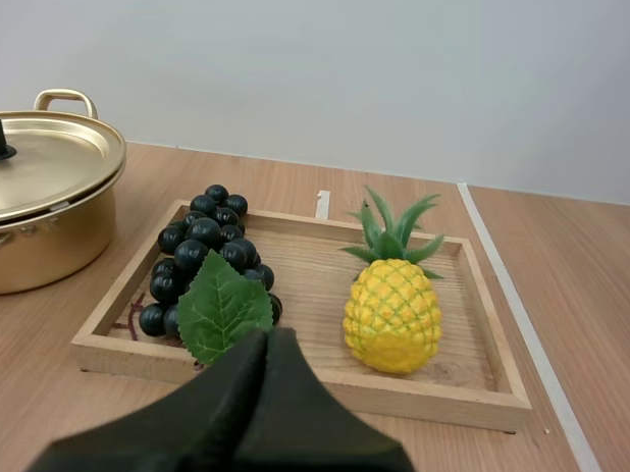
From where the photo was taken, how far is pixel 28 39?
1.391ft

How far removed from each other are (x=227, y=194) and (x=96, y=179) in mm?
102

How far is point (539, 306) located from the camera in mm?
319

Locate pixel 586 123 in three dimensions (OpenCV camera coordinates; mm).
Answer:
(297, -123, 428)

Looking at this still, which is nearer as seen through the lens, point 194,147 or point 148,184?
point 148,184

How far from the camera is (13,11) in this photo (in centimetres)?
40.9

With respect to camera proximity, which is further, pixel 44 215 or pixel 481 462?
pixel 44 215

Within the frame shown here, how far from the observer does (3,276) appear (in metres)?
0.257

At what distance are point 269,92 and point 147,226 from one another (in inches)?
7.87

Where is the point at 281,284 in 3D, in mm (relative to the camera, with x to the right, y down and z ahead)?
(-25, 37, 299)

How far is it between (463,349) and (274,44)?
1.116ft

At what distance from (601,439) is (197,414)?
0.883 ft

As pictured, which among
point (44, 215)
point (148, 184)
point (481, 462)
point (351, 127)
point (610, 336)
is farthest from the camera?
point (351, 127)

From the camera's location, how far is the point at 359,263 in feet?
1.075

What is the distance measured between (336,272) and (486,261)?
14.7cm

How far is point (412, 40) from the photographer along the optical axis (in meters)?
0.395

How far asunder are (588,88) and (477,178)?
141 mm

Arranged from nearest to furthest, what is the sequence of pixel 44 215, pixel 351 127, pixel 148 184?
pixel 44 215 < pixel 148 184 < pixel 351 127

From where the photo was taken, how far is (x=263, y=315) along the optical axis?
0.228 meters

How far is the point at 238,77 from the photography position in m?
0.431

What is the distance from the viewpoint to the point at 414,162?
0.471m

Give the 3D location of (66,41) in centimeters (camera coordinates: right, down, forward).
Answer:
(-26.7, -21.0, 42.2)

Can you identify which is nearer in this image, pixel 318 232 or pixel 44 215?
pixel 44 215
